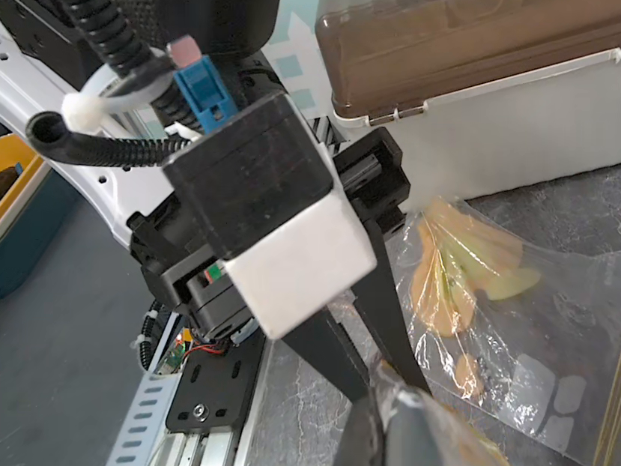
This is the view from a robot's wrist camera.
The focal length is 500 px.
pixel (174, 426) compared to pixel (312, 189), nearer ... Pixel (312, 189)
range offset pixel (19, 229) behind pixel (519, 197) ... 0.20 m
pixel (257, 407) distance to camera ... 0.46 m
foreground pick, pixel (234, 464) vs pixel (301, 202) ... Pixel (301, 202)
